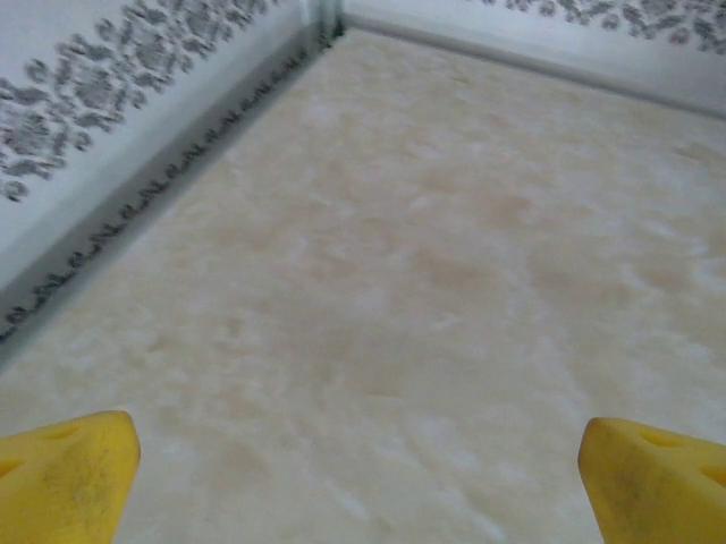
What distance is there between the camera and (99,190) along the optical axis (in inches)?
14.07

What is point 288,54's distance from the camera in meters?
0.51

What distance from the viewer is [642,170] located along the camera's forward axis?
36.5 cm

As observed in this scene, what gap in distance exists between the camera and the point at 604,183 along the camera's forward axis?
0.36 meters

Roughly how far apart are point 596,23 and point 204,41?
1.205 feet

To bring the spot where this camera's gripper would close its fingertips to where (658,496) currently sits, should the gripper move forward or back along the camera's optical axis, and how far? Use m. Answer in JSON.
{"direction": "back", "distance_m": 0.023}

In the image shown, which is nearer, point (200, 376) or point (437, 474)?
point (437, 474)

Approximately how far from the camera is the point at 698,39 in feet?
1.29

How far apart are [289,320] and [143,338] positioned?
0.309 feet

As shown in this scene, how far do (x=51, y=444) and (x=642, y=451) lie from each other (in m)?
0.10

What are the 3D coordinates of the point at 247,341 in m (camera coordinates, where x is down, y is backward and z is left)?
(0.042, -0.283, 0.068)

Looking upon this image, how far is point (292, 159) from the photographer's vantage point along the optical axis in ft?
1.25

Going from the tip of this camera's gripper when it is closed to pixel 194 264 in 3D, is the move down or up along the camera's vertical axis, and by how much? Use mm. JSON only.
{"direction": "up", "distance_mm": 42}

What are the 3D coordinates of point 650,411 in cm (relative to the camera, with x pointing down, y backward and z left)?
(7.8, -25.2, -16.9)

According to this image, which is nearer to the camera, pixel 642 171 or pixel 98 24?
pixel 98 24

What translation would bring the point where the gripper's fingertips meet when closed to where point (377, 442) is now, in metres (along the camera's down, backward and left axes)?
(0.058, -0.152, -0.011)

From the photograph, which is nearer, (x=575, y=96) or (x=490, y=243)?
(x=490, y=243)

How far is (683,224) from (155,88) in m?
0.43

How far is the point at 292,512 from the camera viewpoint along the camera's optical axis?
227mm

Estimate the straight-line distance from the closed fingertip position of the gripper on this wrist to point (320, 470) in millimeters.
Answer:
162

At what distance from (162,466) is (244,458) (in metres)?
0.04

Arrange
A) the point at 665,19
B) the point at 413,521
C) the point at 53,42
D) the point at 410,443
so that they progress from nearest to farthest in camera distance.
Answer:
the point at 413,521 → the point at 410,443 → the point at 53,42 → the point at 665,19

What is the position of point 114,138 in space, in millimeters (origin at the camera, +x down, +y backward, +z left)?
(-110, -354, 193)

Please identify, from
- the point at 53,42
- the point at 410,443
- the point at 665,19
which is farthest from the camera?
the point at 665,19

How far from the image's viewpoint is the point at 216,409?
258mm

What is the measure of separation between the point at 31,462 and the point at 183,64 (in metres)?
0.40

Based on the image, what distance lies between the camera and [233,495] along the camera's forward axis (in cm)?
23.2
